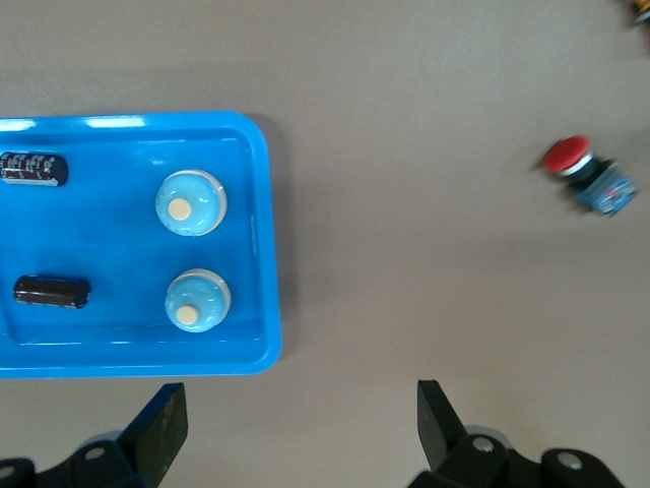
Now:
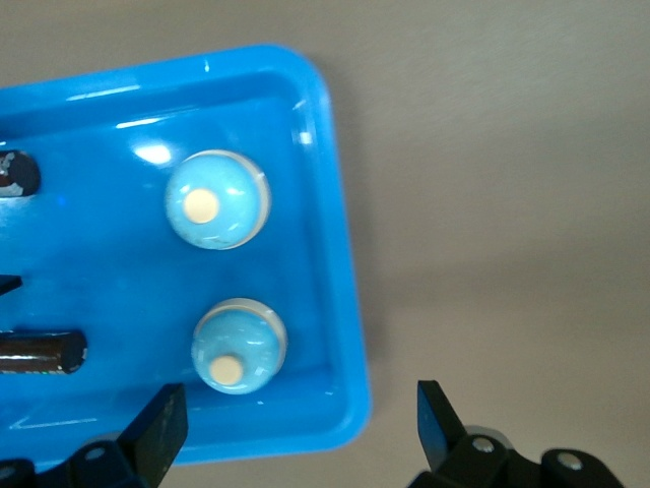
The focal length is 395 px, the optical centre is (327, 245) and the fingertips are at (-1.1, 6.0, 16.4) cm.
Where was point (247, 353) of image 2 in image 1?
[202, 305]
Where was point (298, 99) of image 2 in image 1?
[246, 146]
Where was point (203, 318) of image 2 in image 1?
[174, 280]
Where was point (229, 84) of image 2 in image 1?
[204, 130]
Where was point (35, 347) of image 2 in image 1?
[55, 288]
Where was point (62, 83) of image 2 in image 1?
[91, 118]
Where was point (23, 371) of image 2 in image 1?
[47, 304]
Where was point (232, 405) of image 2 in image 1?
[188, 339]
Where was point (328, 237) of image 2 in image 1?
[260, 236]
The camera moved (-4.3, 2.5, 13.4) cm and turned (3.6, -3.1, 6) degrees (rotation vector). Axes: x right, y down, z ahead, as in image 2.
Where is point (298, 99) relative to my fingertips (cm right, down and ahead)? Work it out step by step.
In image 1: (246, 146)
Lens distortion: small
With the camera's turn undone = (246, 146) rotated by (-3.6, 3.1, -6) degrees = (261, 180)
Parallax in y = 180 - 99 = 81 px
Pixels from centre = 180 - 245 = -65 px
Depth = (focal length * move down - pixels from centre * move ahead) / parallax = (395 * 2.5 - (-65) * 13.4) / 81 = (987.5 - (-871)) / 81 = 1858.5 / 81 = 22.9 cm
Right of the camera = (x - centre x) * depth / focal length = (298 - 327) * 22.9 / 395 = -1.7 cm
Down from the camera = (y - centre y) * depth / focal length = (99 - 245) * 22.9 / 395 = -8.5 cm
From the fingertips = (right, down, depth) - fingertips = (-1.7, -8.5, 22.9) - (-1.1, 6.0, 16.4) = (-0.6, -14.5, 6.5) cm
Would closing now pinch that exact spot? no
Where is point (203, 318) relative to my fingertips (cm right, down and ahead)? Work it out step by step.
In image 1: (174, 280)
Lens distortion: small
With the camera's turn undone = (174, 280) rotated by (-3.6, 3.1, -6) degrees = (203, 319)
Parallax in y = 319 - 318 = 1 px, too small to triangulate
Depth ≈ 26.9 cm
Right of the camera = (x - centre x) * depth / focal length = (203 - 327) * 26.9 / 395 = -8.4 cm
Down from the camera = (y - centre y) * depth / focal length = (318 - 245) * 26.9 / 395 = 5.0 cm
From the fingertips = (right, down, depth) - fingertips = (-8.4, 5.0, 26.9) - (-1.1, 6.0, 16.4) = (-7.3, -1.0, 10.5) cm
Would closing now pinch that exact spot? no
